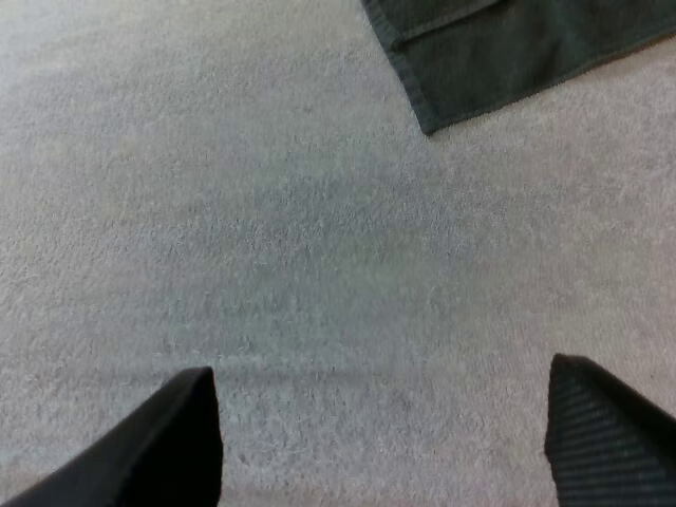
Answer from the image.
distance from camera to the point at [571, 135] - 0.41 metres.
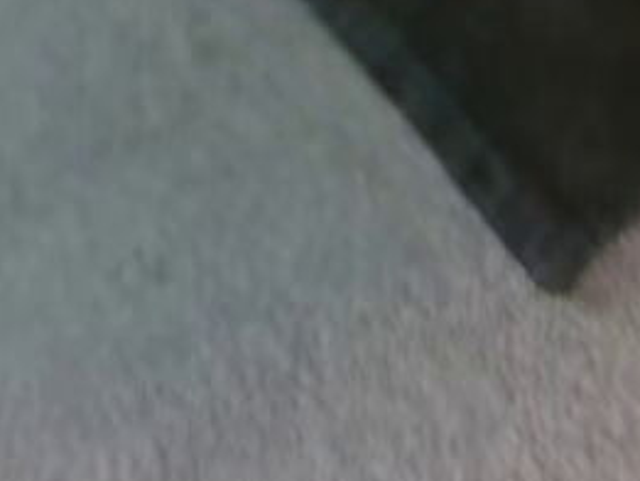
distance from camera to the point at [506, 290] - 0.32 metres.
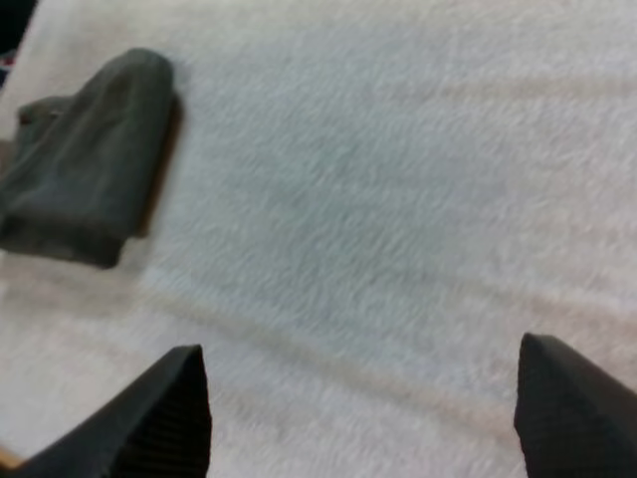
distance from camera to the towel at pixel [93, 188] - 0.48 metres.
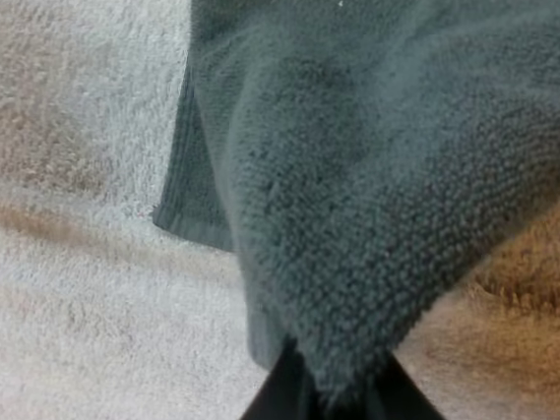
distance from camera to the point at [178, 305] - 0.32 metres.
